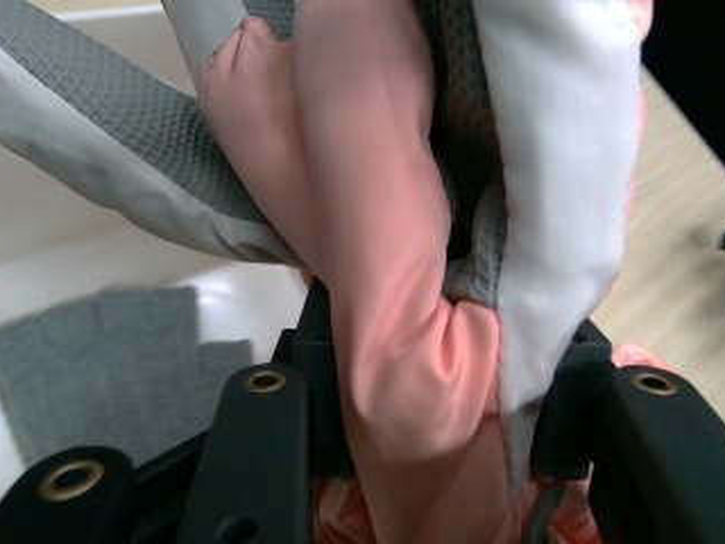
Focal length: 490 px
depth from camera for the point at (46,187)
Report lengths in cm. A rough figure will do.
Close to 24 cm.

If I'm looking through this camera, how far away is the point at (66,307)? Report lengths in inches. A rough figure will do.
Looks like 10 in.

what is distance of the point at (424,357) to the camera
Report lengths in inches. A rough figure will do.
The point at (424,357) sits about 3 in away.

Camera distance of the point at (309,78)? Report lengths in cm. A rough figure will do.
Looks like 7 cm.

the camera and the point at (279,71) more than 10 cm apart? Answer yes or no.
No.

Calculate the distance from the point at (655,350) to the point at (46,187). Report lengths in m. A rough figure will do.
0.45 m or so.

